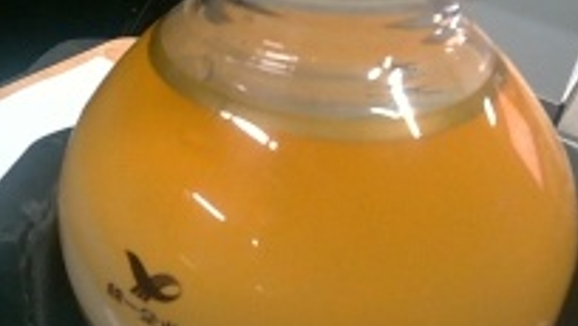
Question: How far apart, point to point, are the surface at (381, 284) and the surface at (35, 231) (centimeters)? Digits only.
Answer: 4.1

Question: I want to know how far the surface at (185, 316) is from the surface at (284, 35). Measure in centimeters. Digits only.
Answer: 3.1

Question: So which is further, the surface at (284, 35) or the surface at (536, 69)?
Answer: surface at (536, 69)

